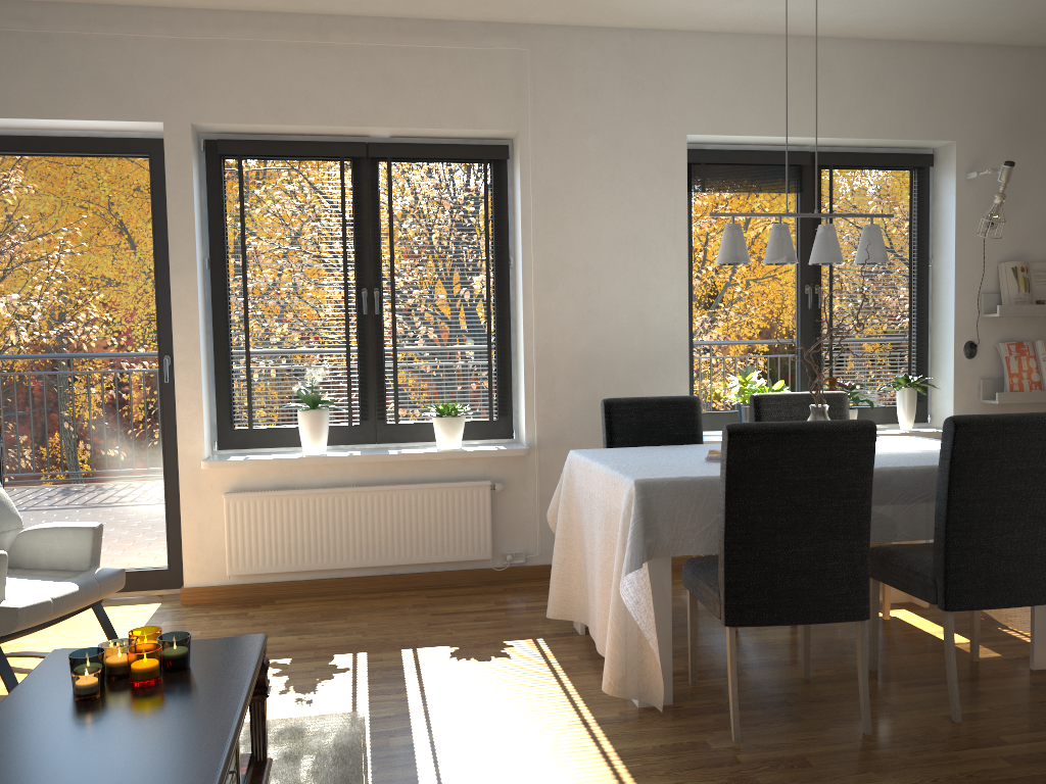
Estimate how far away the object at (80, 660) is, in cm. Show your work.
Opposite edges: (100, 647), (100, 686)
Real span ≈ 9.2 cm
Apparent span = 686 − 647 = 39 px
Focal length ≈ 910 px
Distance = focal length × real span ÷ apparent span = 910 × 9.2 ÷ 39 = 214.7 cm
